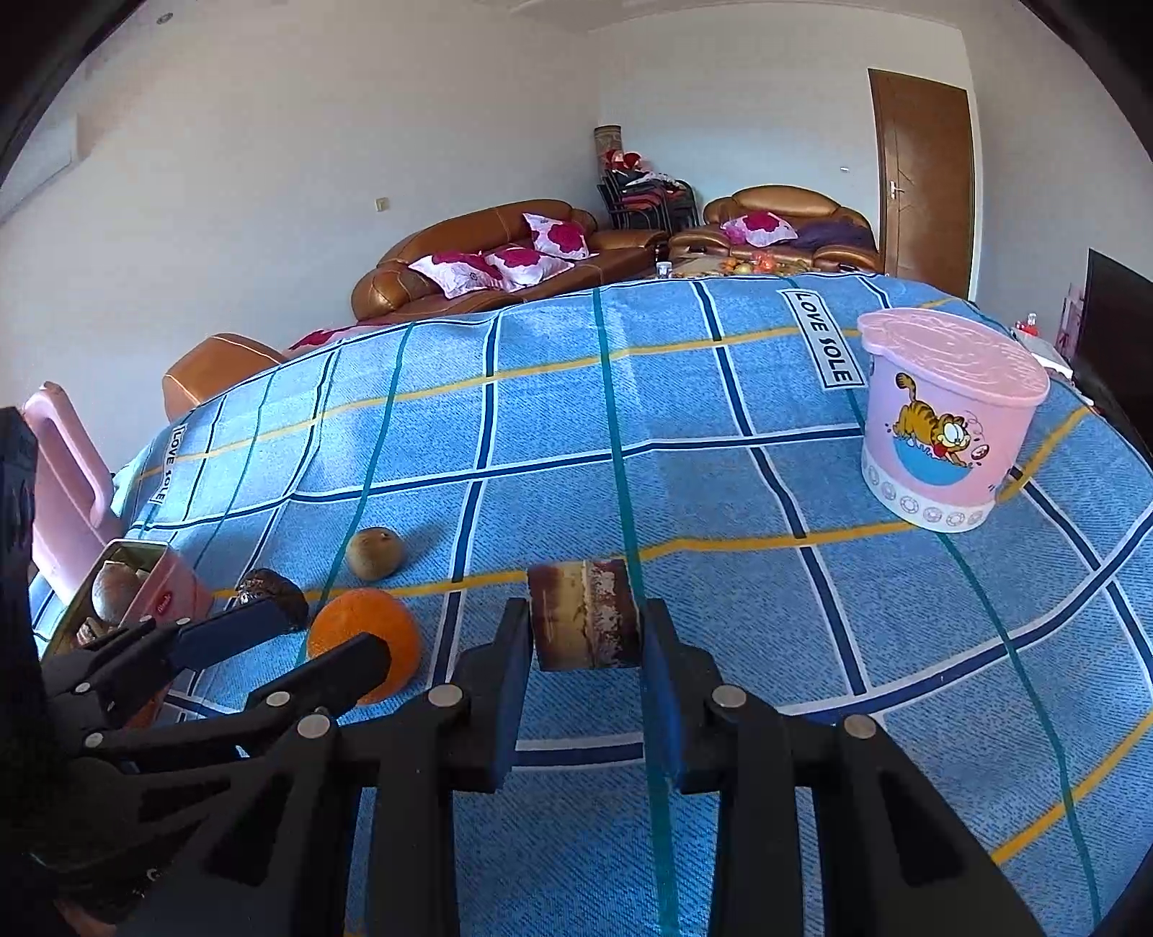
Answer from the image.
Q: For this image, determine the depth of the small brown-and-cream cylinder. Give it in cm. Return JSON.
A: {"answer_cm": 10.6}
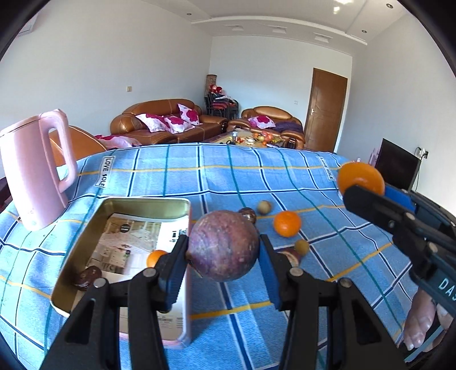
Q: For this image, determine the depth of the blue checked tablecloth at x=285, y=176. Give it in cm. Return JSON.
A: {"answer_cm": 43.8}
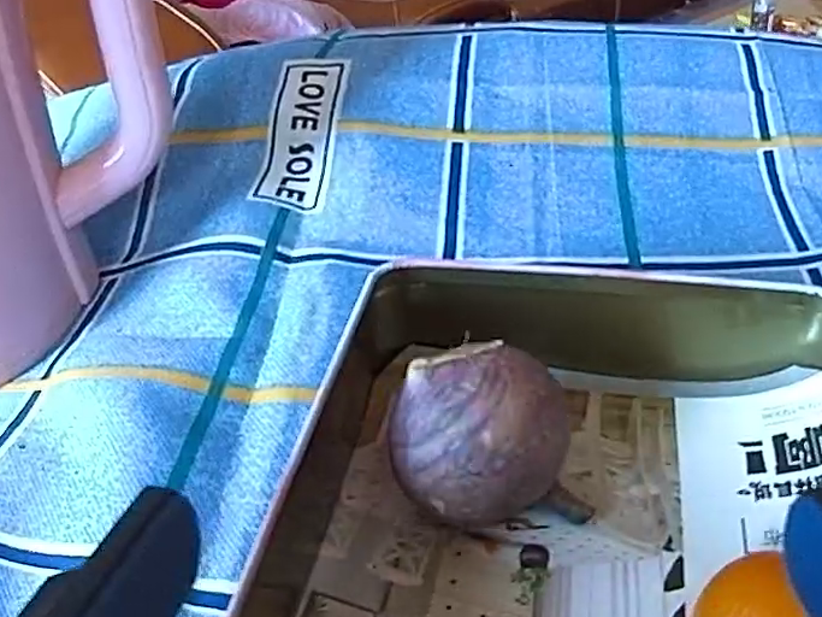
Q: For this image, determine the depth of the purple round fruit. Give it in cm. Return JSON.
A: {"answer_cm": 18.6}
